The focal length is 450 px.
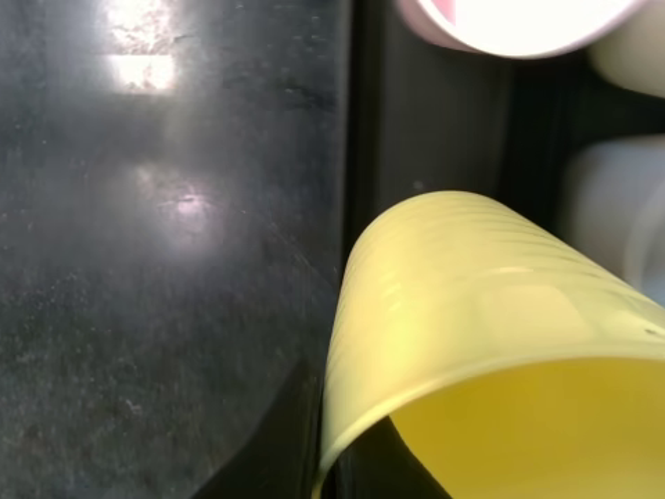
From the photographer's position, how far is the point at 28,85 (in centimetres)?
20.7

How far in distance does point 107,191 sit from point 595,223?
225mm

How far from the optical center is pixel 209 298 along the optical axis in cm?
24.8

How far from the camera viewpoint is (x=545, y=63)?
0.683 feet

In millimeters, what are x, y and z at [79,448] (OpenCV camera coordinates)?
(-167, 132, 284)

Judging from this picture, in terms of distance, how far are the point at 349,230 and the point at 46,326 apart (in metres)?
0.186

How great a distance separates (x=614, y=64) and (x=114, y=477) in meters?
0.364

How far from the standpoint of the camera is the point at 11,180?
22.2 cm

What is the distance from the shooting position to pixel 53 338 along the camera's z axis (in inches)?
10.03

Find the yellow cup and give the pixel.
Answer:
(520,319)

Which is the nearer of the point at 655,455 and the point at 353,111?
the point at 655,455

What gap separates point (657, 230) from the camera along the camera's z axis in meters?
0.156

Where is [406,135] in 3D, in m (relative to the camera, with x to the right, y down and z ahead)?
(0.036, -0.056, 0.221)

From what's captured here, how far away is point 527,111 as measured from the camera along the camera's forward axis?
8.56 inches

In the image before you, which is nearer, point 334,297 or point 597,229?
point 597,229

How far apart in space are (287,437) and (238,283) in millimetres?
181

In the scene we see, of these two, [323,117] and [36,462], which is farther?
[36,462]

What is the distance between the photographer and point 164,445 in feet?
0.932
